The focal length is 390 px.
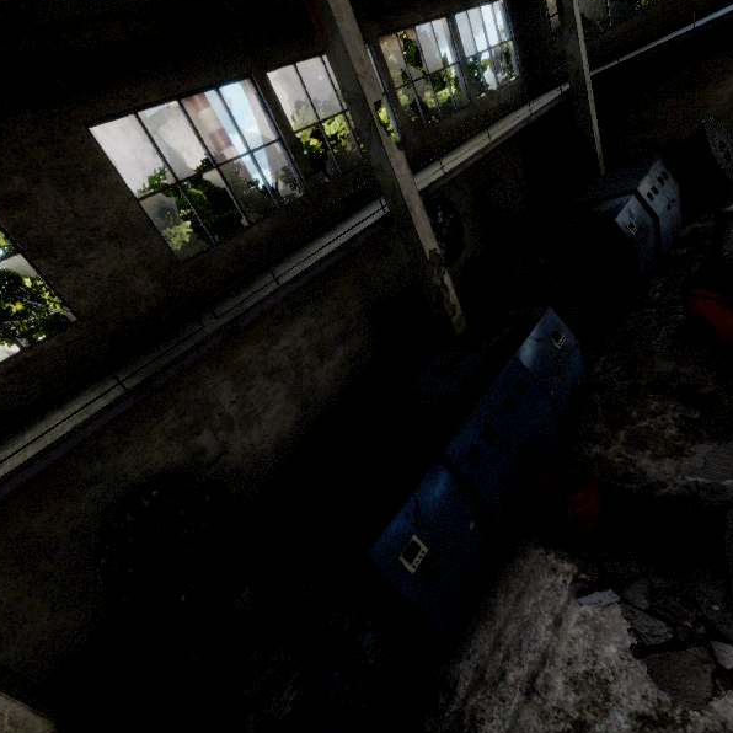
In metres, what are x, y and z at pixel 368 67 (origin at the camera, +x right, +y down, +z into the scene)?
(0.03, -5.11, 6.85)

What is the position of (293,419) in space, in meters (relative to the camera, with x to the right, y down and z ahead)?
(-1.80, 1.33, 9.61)

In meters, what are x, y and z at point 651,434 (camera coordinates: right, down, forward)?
(4.27, 1.04, 5.94)

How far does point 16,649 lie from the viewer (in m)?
6.28

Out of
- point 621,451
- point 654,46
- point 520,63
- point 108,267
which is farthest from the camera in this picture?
point 520,63

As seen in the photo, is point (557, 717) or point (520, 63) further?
point (520, 63)

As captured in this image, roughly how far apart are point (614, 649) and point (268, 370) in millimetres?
7565

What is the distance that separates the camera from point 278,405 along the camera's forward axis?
30.6ft

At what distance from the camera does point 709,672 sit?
3.62 m

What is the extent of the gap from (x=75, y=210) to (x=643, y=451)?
9.78 m

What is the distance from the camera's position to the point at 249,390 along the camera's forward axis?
8.81m

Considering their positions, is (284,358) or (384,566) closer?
(384,566)

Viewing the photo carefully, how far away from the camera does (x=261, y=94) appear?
28.8ft

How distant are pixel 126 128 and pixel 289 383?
7653cm

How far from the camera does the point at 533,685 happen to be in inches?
160

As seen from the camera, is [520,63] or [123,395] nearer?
[123,395]

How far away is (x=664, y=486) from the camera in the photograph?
5215mm

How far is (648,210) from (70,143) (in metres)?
11.9

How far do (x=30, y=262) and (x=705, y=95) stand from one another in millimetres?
19960

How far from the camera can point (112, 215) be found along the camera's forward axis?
697 centimetres

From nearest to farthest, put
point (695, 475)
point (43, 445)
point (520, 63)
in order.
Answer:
point (43, 445), point (695, 475), point (520, 63)

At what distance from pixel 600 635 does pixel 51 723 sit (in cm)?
611

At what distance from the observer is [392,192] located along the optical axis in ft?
25.1
